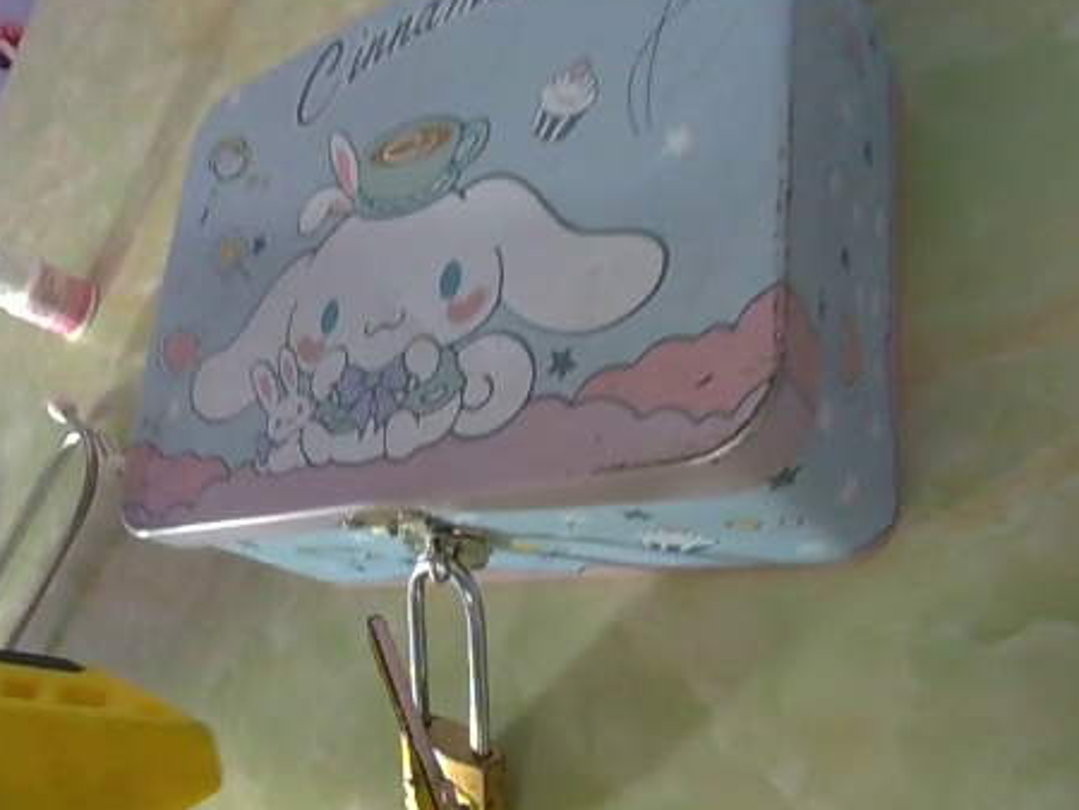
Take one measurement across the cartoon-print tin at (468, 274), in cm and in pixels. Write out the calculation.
Physical size ≈ 18.2 cm
Edge pixels: (166, 274), (895, 274)
Apparent size = 895 - 166 = 729 px
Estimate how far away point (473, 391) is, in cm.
17.4
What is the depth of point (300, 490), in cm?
19.8
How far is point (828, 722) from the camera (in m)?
0.191
